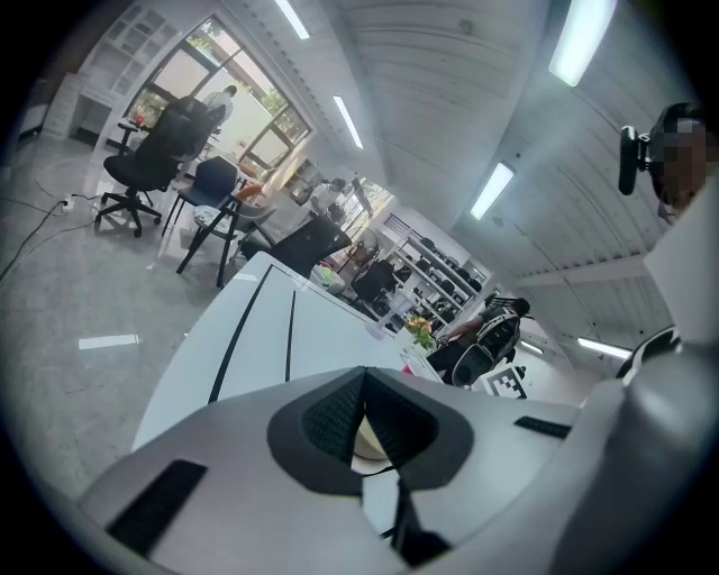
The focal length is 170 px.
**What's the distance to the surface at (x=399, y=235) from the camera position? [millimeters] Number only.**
3946

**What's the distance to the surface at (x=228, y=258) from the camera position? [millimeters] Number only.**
1231

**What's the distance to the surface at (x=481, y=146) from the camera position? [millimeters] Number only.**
1399

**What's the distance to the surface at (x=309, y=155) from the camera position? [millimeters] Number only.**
3539

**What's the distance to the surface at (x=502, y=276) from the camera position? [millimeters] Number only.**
3213

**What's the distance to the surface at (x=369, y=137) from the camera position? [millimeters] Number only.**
2592

